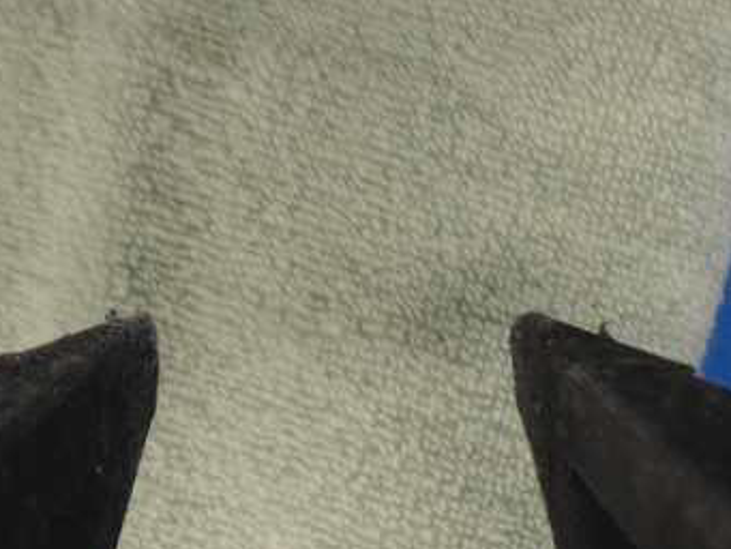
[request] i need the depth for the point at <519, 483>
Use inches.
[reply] 9 inches.
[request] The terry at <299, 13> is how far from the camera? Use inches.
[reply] 9 inches.
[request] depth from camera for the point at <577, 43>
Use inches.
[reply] 9 inches.
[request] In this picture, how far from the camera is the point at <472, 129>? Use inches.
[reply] 9 inches.
